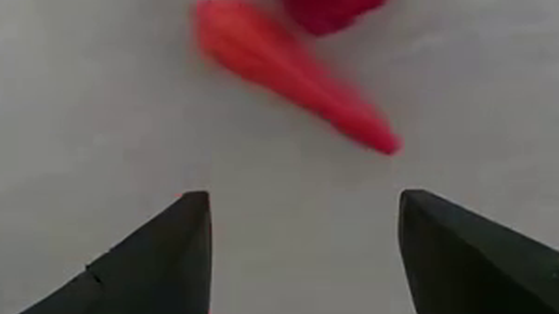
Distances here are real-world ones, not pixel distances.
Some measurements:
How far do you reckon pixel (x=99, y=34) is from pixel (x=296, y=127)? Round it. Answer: Approximately 0.05 m
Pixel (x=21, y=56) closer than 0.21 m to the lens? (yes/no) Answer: Yes
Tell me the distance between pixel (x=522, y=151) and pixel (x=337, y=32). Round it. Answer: Approximately 0.06 m
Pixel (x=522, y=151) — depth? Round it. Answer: Approximately 0.17 m
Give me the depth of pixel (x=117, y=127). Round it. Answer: Approximately 0.15 m
